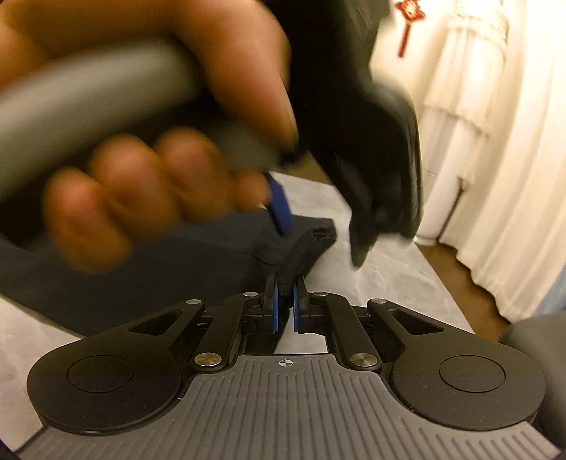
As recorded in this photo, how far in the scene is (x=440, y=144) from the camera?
1.24 metres

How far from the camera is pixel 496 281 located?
3.406 ft

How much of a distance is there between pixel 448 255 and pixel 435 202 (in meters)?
0.36

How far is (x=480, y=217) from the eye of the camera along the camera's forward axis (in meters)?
1.21

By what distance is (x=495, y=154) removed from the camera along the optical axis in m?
1.11

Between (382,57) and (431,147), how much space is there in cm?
67.6

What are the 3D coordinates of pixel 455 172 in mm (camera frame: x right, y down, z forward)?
(952, -318, 1265)

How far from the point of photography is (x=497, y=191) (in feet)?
3.62

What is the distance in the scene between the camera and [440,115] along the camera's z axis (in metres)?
1.20

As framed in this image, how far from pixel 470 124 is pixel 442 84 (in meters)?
0.28

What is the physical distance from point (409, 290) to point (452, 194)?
4.480 feet

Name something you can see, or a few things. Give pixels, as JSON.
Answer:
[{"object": "black garment", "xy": [304, 251]}]

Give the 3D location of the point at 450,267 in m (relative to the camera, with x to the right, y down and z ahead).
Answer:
(0.940, 0.225, 1.310)

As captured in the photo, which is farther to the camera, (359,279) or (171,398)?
(359,279)

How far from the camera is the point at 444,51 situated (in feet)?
3.59

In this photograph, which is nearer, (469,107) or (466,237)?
(469,107)

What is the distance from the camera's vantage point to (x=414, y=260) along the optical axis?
34.6cm

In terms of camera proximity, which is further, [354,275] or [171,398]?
[354,275]
